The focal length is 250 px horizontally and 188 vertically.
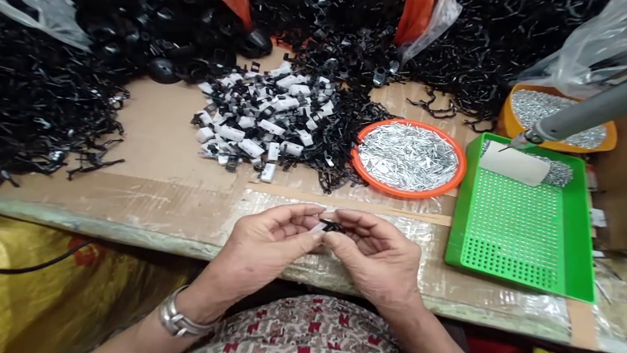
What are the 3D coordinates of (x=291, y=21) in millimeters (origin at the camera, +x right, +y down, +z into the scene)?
(-40, -372, 459)

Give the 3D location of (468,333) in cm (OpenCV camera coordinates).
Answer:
(32.2, 43.2, 51.7)

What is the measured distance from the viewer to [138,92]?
0.386 m

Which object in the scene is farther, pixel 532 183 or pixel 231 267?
pixel 532 183

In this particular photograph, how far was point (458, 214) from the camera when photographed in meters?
0.319

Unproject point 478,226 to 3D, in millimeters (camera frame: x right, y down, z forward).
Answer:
(208, 84, 317)

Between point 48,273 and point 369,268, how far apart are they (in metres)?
0.376

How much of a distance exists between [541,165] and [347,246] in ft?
1.088

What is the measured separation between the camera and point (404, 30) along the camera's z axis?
0.386 m

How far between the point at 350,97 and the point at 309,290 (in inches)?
15.55

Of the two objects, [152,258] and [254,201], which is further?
[152,258]

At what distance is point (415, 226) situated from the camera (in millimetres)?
321

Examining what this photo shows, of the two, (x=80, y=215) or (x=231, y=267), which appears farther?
(x=80, y=215)

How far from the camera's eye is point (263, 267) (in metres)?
0.207

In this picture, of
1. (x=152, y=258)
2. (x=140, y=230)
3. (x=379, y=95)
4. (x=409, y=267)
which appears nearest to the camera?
(x=409, y=267)

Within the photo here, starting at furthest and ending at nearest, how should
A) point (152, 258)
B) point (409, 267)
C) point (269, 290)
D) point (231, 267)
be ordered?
point (152, 258) → point (269, 290) → point (409, 267) → point (231, 267)

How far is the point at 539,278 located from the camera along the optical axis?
11.66 inches

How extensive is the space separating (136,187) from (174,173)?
0.159 ft

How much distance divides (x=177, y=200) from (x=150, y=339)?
18.1 centimetres

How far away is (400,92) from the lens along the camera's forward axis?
1.417 ft

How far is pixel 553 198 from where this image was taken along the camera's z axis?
1.161ft

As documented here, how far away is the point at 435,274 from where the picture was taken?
0.294 meters

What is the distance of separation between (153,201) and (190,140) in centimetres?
11.8
